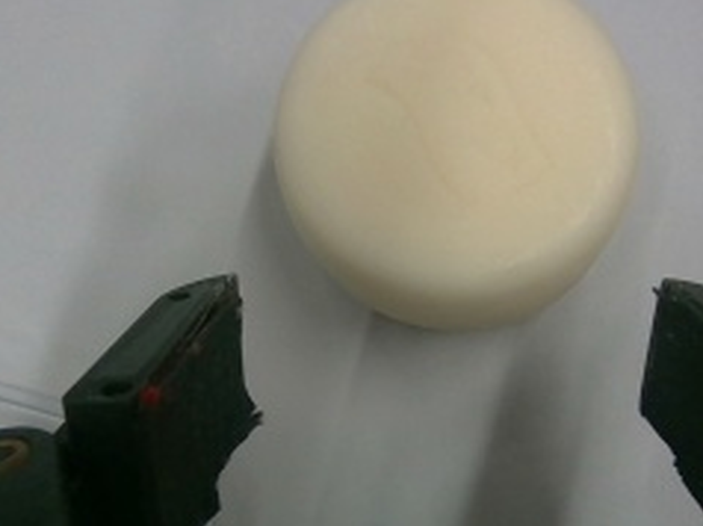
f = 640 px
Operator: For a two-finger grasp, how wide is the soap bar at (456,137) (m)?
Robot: ~0.064m
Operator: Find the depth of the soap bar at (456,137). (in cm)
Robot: ~10.7cm
